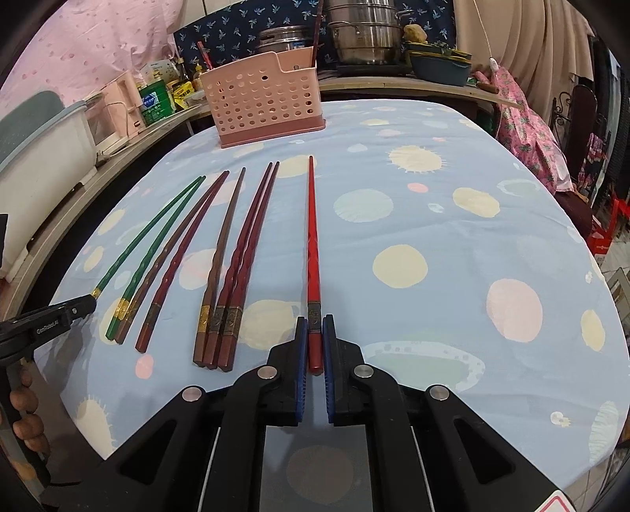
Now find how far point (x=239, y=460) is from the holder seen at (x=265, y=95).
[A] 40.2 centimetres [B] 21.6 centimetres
[A] 40.2 centimetres
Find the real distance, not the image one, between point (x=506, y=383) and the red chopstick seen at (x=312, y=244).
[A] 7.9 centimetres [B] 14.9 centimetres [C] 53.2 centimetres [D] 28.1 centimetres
[B] 14.9 centimetres
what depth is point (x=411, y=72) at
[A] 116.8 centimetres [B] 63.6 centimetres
[B] 63.6 centimetres
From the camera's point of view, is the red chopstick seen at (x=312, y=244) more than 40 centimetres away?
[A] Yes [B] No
[B] No
